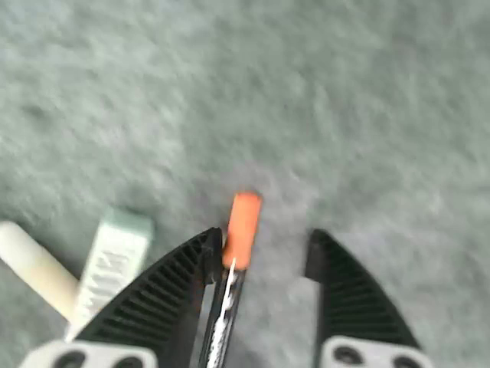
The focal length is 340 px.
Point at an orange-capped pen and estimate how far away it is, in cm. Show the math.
Pixel: (243, 225)
Edge pixels: (235, 267), (249, 192)
Size in pixels = √((249 − 235)² + (267 − 192)²) = 76 px
Physical size ≈ 2.7 cm
Depth = focal length × physical size ÷ size in pixels = 340 × 2.7 ÷ 76 = 12.1 cm
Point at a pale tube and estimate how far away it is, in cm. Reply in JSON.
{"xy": [38, 268], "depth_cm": 12.4}
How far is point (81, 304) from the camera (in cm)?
11.5
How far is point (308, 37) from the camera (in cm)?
9.9
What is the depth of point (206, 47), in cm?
10.0
